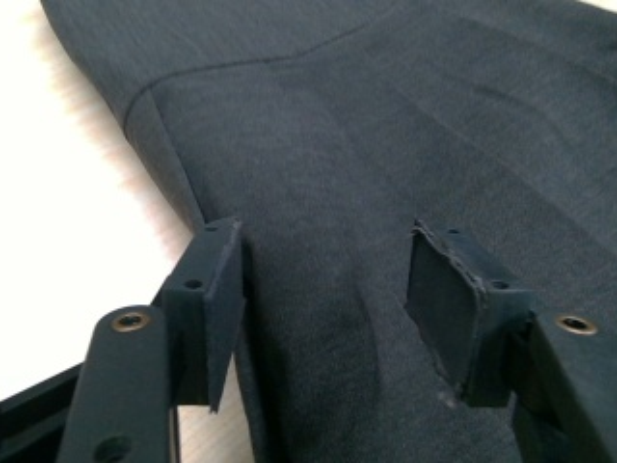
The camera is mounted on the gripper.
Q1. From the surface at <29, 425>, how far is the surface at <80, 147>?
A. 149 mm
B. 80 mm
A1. A. 149 mm

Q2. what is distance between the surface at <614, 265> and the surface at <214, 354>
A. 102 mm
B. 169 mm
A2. B. 169 mm

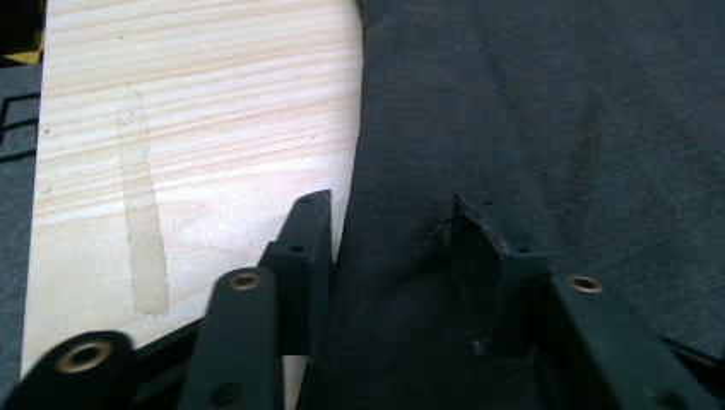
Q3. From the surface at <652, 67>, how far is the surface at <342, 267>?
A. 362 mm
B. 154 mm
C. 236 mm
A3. B. 154 mm

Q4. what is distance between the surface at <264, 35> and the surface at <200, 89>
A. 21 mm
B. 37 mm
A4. B. 37 mm

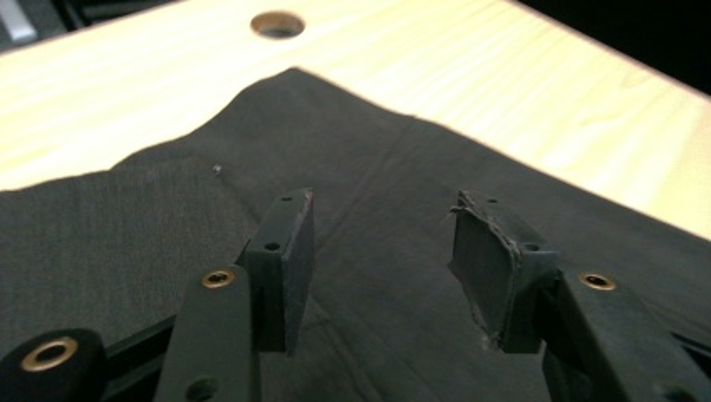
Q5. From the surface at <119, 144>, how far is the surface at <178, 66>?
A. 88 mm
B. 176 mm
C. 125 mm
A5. A. 88 mm

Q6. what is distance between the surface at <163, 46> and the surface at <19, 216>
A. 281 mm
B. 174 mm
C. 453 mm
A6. B. 174 mm

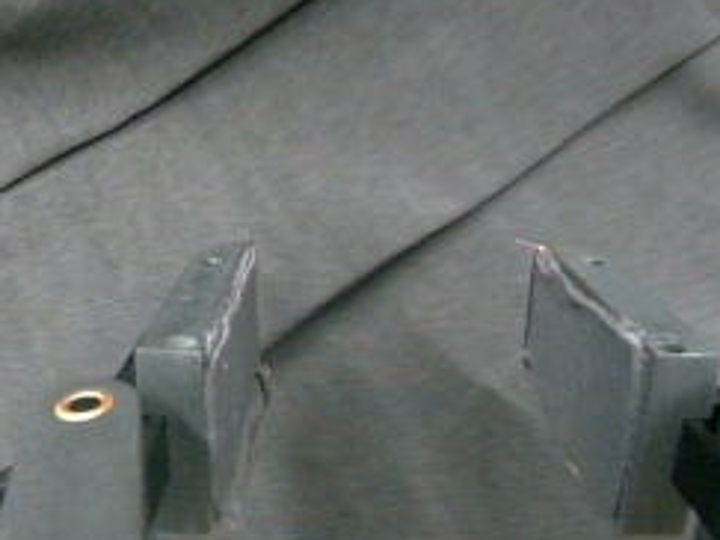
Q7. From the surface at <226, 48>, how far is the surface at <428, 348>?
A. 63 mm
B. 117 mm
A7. B. 117 mm

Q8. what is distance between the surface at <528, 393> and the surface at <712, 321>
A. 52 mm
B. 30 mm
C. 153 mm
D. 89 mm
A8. A. 52 mm

